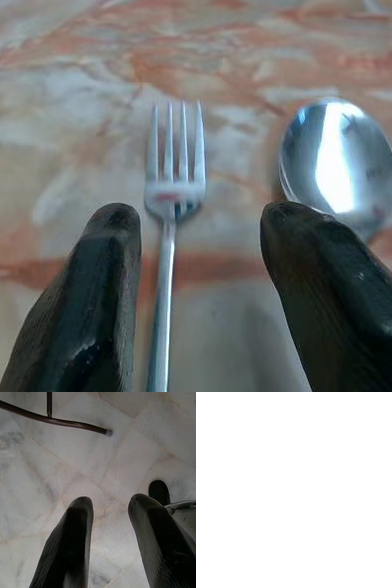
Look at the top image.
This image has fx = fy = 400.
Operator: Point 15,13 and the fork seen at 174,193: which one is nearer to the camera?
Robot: The fork seen at 174,193 is nearer.
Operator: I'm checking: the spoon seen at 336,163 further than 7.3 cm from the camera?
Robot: Yes.
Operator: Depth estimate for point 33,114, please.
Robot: It's about 18.5 cm away.
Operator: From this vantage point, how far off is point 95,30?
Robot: About 24.7 cm.
